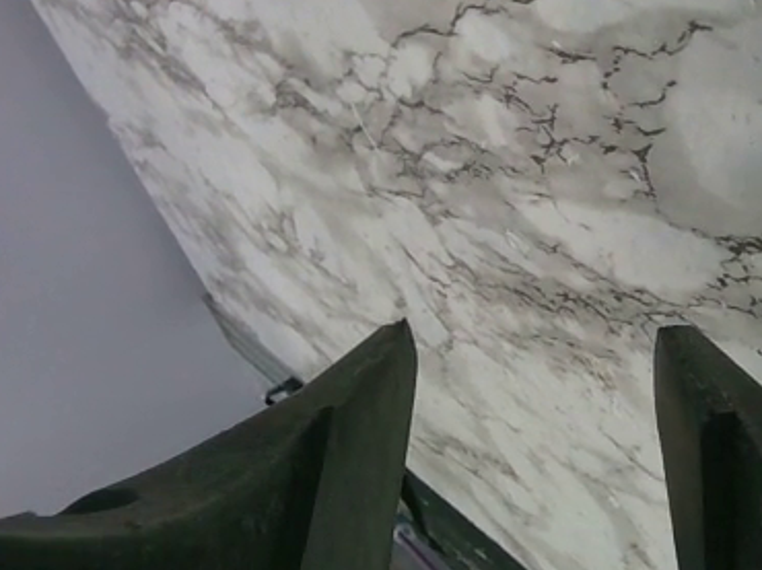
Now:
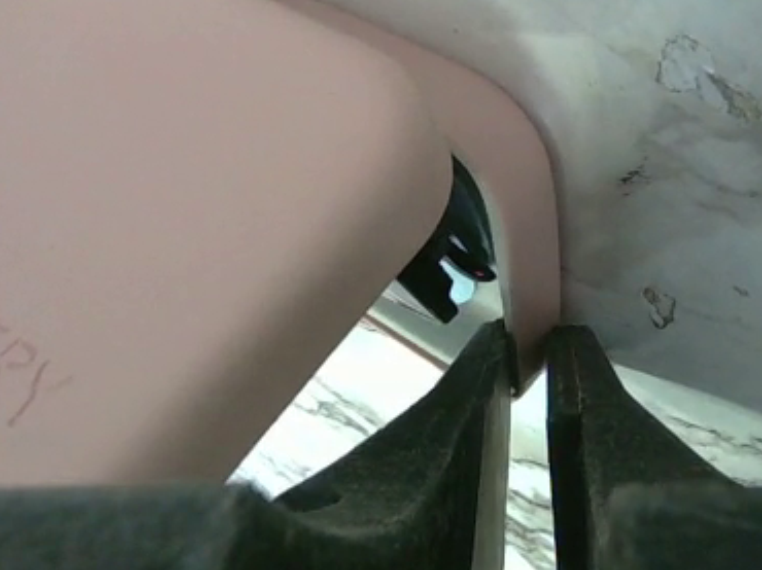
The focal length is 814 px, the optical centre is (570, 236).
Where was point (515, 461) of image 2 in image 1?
[392, 44]
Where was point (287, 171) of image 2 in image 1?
out of view
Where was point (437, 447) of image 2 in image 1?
on the gripper
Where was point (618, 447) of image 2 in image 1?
on the gripper
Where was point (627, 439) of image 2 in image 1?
on the gripper
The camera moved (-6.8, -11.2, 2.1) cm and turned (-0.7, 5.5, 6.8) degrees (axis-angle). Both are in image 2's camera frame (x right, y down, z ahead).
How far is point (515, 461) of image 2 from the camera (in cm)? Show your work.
Same point in image 1: (392, 44)
Lens distortion: small
Corrected for the turn = (392, 44) rotated by (0.7, -5.5, -6.8) degrees = (285, 56)
Shift in y = 56 - 461 = -405 px
Pixels from centre = 56 - 236 = -180 px
Depth = (focal length × move down - pixels from centre × move ahead) / shift = (814 × (-11.2) - (-180) × 2.1) / (-405) = (-9116.8 - (-378)) / (-405) = -8738.8 / (-405) = 21.6 cm
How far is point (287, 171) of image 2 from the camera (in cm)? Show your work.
Same point in image 1: out of view, so can't triangulate
Depth by eye ≈ 8.8 cm
